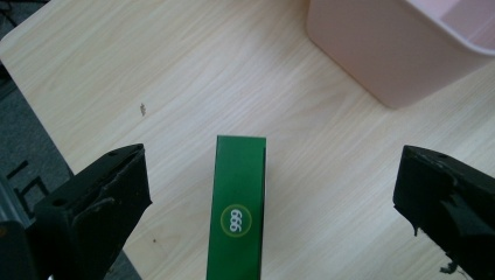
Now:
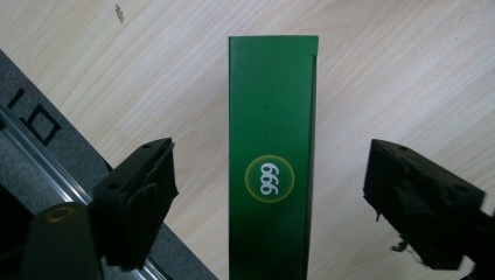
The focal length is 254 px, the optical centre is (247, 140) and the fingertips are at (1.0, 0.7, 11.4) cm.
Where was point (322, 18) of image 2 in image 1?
[290, 122]
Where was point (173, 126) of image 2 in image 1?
[171, 197]
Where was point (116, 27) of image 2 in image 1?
[138, 118]
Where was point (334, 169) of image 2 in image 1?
[304, 241]
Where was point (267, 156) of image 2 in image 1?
[235, 205]
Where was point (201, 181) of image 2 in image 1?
[188, 247]
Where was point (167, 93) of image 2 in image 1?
[170, 170]
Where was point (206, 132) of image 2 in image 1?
[197, 203]
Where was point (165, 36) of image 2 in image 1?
[174, 127]
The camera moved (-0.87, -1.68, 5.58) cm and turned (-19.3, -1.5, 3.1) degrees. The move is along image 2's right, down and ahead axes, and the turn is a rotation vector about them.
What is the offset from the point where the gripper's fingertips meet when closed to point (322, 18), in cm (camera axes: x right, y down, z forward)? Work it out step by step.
Same point in image 1: (290, 122)
Lens distortion: small, but the parallax is too slight for a reliable depth
Depth ≈ 20.4 cm
Right of the camera = (x − centre x) × depth ÷ focal length = (322 − 247) × 20.4 ÷ 254 = 6.0 cm
Down from the camera = (y − centre y) × depth ÷ focal length = (18 − 140) × 20.4 ÷ 254 = -9.8 cm
Offset = (right, down, depth) − fingertips = (6.0, -9.8, 20.4) − (1.0, 0.7, 11.4) = (5.0, -10.5, 9.0) cm
Between the fingers? no
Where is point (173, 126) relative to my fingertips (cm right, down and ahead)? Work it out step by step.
Same point in image 1: (171, 197)
Lens distortion: small
Corrected for the turn = (171, 197) rotated by (19.3, 1.5, -3.1) degrees = (180, 114)
Parallax in y = 114 − 126 = -12 px
Pixels from centre = 114 − 140 = -26 px
Depth = (focal length × move down − pixels from centre × move ahead) ÷ parallax = (254 × (-1.68) − (-26) × 5.58) ÷ (-12) = (-426.72 − (-145.08)) ÷ (-12) = -281.64 ÷ (-12) = 23.5 cm
Right of the camera = (x − centre x) × depth ÷ focal length = (173 − 247) × 23.5 ÷ 254 = -6.8 cm
Down from the camera = (y − centre y) × depth ÷ focal length = (126 − 140) × 23.5 ÷ 254 = -1.3 cm
Offset = (right, down, depth) − fingertips = (-6.8, -1.3, 23.5) − (1.0, 0.7, 11.4) = (-7.8, -2.0, 12.1) cm
Between the fingers? no
